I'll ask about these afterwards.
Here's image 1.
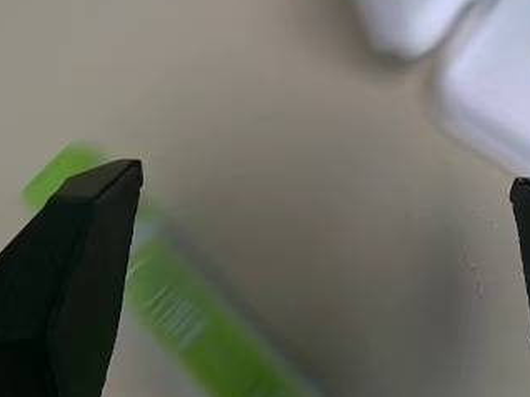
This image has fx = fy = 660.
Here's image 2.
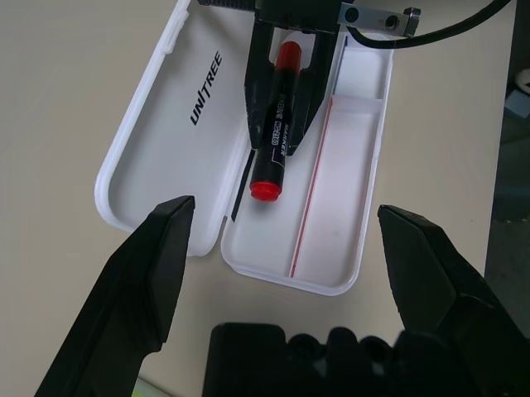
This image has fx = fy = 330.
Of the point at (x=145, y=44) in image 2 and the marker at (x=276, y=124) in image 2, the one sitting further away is the point at (x=145, y=44) in image 2.
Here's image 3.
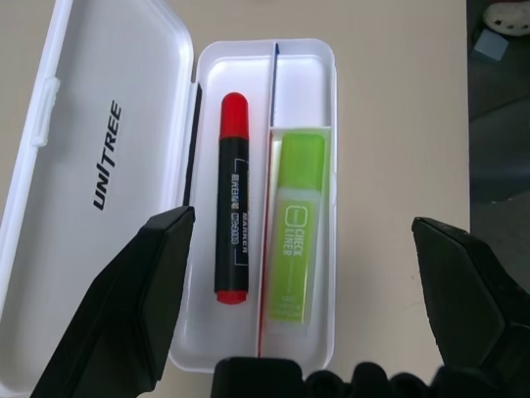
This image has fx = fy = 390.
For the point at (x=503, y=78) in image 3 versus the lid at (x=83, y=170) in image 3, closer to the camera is the lid at (x=83, y=170) in image 3.
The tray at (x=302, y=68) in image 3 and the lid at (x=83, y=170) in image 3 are 145 mm apart.
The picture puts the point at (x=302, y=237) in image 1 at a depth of 188 mm.
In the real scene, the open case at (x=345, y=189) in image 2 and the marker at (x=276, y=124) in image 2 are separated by 63 mm, point to point.
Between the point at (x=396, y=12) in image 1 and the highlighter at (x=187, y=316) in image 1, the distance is 98 mm.
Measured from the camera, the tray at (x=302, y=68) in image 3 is 247 mm away.
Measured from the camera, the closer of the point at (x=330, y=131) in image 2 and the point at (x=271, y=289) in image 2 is the point at (x=271, y=289) in image 2.
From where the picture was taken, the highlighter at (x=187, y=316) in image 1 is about 183 mm away.
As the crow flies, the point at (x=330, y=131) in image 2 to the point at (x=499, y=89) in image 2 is 122 mm.
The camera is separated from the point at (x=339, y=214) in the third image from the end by 188 mm.
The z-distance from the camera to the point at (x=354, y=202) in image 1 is 188 mm.
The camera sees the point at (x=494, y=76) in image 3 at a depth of 1042 mm.
